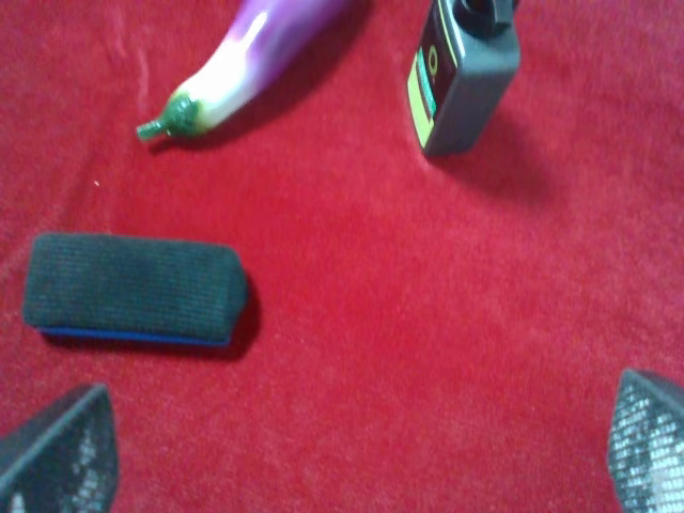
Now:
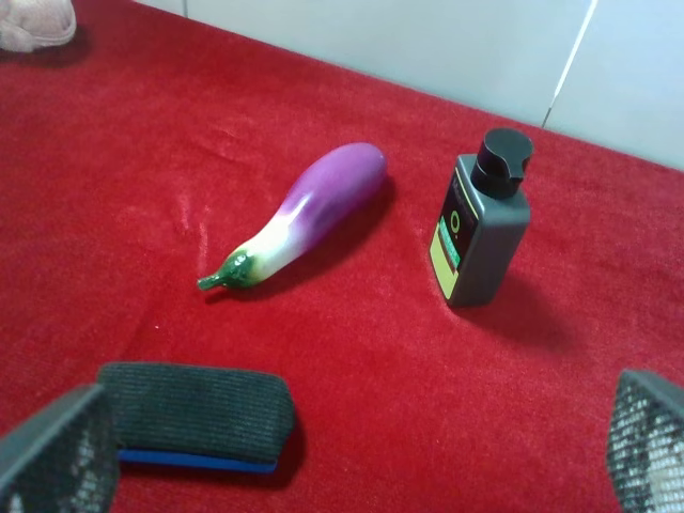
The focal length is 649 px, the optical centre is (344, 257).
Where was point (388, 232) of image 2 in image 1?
[361, 59]
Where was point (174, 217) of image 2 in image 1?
[107, 41]
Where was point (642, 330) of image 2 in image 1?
[635, 179]
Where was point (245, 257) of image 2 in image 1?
[188, 101]
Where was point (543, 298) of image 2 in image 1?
[531, 142]
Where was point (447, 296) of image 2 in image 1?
[422, 144]
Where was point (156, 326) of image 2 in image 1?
[96, 182]
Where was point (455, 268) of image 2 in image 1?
[431, 116]
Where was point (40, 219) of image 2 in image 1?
out of view
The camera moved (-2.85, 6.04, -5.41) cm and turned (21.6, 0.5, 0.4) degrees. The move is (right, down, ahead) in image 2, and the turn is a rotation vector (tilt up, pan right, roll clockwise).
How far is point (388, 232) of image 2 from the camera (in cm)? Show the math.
Match in image 1: (361, 59)
Lens distortion: small
Corrected for the turn = (361, 59) rotated by (-21.6, -0.5, -0.4) degrees = (354, 310)
Shift in y = 310 − 232 = 78 px
Pixels from centre = 310 − 257 = 53 px
Depth = (focal length × move down − pixels from centre × move ahead) / shift = (649 × 6.04 − 53 × (-5.41)) / 78 = (3919.96 − (-286.73)) / 78 = 4206.69 / 78 = 53.9 cm
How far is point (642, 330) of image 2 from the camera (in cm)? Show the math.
Match in image 1: (635, 179)
Lens distortion: small
Corrected for the turn = (635, 179) rotated by (-21.6, -0.5, -0.4) degrees = (636, 426)
Shift in y = 426 − 330 = 96 px
Pixels from centre = 426 − 257 = 169 px
Depth = (focal length × move down − pixels from centre × move ahead) / shift = (649 × 6.04 − 169 × (-5.41)) / 96 = (3919.96 − (-914.29)) / 96 = 4834.25 / 96 = 50.4 cm
